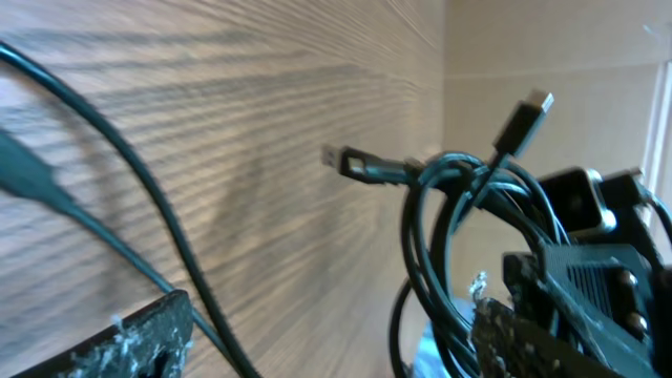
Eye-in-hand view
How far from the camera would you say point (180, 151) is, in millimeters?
159 millimeters
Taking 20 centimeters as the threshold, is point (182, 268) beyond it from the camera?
No
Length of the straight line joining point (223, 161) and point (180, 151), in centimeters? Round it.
3 centimeters
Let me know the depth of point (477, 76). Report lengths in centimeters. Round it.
82 centimeters
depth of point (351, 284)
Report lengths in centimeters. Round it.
36 centimeters
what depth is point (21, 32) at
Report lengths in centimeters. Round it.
10 centimeters
